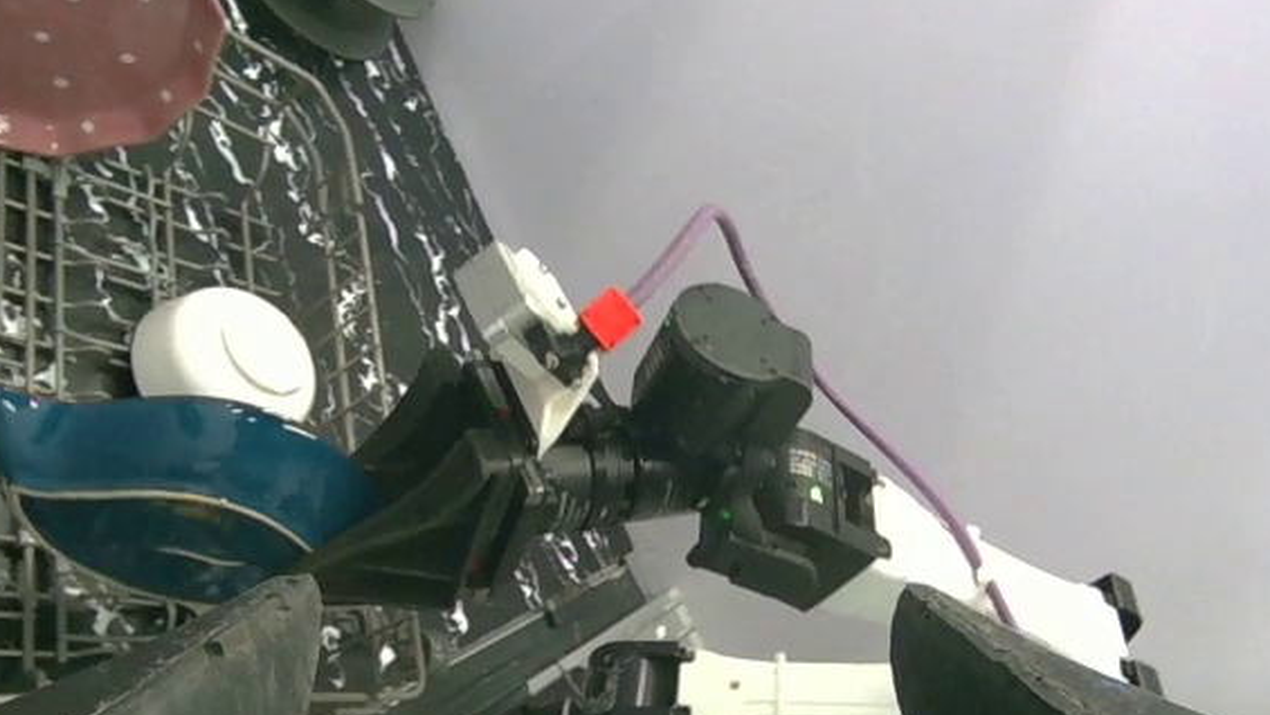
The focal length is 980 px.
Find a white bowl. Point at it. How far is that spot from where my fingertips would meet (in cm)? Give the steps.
Where the fingertips would meet: pixel (599, 602), depth ~ 14.9 cm
White bowl: pixel (221, 354), depth ~ 55.1 cm
Forward = object depth - fingertip depth = 55.1 - 14.9 = 40.2 cm
Right of the fingertips ~ -22.1 cm
Down from the fingertips ~ -9.3 cm
Total distance = sqrt(forward**2 + right**2 + down**2) = sqrt(40.2**2 + (-22.1)**2 + (-9.3)**2) = 46.8 cm
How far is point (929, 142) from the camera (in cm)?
76.2
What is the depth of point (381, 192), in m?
0.83
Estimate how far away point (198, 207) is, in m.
0.66
